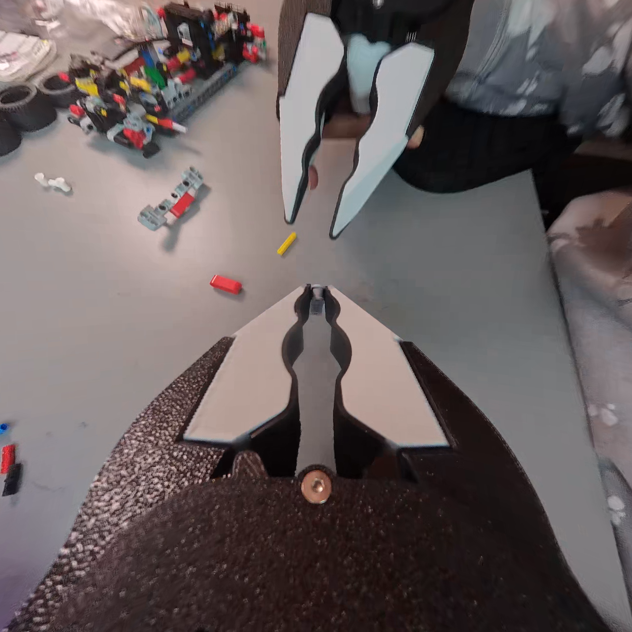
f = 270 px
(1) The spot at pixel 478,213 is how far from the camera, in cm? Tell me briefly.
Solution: The depth of the spot at pixel 478,213 is 23.6cm.
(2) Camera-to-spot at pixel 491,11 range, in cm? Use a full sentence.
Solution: From the viewpoint of this photo, the spot at pixel 491,11 is 19.5cm away.
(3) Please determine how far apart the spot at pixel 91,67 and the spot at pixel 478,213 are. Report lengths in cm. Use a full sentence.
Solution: The spot at pixel 91,67 and the spot at pixel 478,213 are 35.6cm apart.
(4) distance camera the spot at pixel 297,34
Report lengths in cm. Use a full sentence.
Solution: Relative to the camera, the spot at pixel 297,34 sits at a depth of 13.9cm.
